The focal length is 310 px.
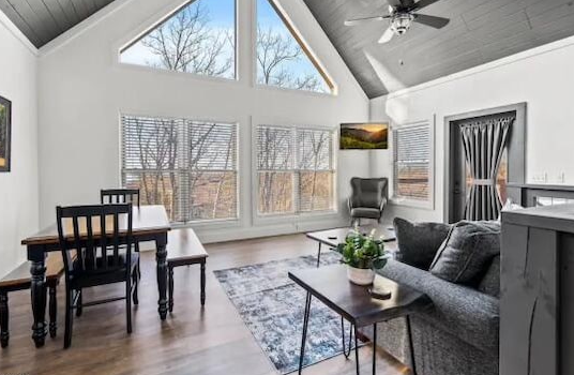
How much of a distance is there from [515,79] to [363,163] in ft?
11.1

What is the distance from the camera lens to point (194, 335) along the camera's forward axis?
2317 mm

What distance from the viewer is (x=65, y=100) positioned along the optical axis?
3.97 m

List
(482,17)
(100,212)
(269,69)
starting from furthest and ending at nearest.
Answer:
(269,69), (482,17), (100,212)

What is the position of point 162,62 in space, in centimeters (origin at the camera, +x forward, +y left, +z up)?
(464, 192, 192)

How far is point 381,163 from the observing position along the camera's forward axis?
6.38 metres

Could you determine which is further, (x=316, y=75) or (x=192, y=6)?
(x=316, y=75)

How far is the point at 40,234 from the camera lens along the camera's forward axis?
2.21m

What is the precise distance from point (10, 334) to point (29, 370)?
57 cm

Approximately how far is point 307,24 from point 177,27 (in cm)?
244

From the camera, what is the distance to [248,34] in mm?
5173

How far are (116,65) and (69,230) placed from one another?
2857 mm

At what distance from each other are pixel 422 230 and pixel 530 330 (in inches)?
42.7

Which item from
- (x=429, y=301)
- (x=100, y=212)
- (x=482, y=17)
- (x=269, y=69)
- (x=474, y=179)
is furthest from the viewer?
(x=269, y=69)

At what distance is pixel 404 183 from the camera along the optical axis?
6002mm

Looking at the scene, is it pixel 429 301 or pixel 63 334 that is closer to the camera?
pixel 429 301

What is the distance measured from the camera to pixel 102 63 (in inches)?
163

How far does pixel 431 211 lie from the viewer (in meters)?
5.51

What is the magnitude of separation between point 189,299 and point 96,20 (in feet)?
12.9

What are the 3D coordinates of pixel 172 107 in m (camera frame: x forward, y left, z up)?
(4.62, 1.74, 1.22)

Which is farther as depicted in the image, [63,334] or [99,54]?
[99,54]

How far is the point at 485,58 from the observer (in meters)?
4.36

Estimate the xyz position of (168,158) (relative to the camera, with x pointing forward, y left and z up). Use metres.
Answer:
(4.68, 1.82, 0.46)
